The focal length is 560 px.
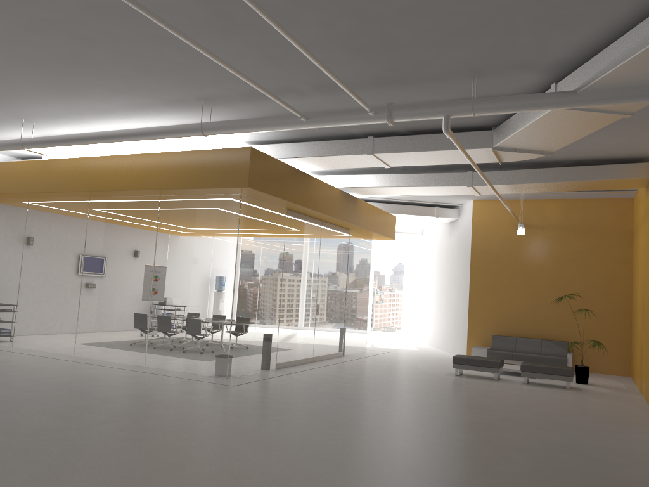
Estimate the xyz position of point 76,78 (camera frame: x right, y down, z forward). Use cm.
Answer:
(-363, -242, 823)

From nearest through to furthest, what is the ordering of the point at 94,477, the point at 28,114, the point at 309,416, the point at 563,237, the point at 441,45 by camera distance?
the point at 94,477 < the point at 441,45 < the point at 309,416 < the point at 28,114 < the point at 563,237

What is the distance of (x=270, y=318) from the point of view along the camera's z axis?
11171mm

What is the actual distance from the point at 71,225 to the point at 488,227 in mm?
10695

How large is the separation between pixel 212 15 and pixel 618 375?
13.1m

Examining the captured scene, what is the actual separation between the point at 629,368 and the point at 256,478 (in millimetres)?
12333

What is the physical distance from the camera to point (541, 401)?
31.6 ft

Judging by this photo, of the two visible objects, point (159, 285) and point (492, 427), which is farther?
point (159, 285)

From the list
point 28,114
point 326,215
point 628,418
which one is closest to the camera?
point 628,418

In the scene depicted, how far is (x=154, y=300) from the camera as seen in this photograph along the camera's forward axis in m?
10.7

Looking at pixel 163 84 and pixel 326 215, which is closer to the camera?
pixel 163 84

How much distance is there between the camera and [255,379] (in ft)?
32.7

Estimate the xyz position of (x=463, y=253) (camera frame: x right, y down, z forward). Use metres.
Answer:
(4.09, 0.31, 16.53)

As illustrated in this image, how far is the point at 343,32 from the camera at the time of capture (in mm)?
6234

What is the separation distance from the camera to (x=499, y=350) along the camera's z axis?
564 inches

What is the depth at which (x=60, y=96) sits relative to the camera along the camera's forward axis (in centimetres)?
909

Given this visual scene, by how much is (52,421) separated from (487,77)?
21.8 ft

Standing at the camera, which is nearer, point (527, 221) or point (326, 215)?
point (326, 215)

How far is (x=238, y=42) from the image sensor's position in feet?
21.9

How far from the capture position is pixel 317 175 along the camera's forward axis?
13.3 meters

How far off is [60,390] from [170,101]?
4.66m

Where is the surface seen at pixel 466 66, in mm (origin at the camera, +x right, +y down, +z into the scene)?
(1756, -2186, 6935)

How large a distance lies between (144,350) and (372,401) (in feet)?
15.3
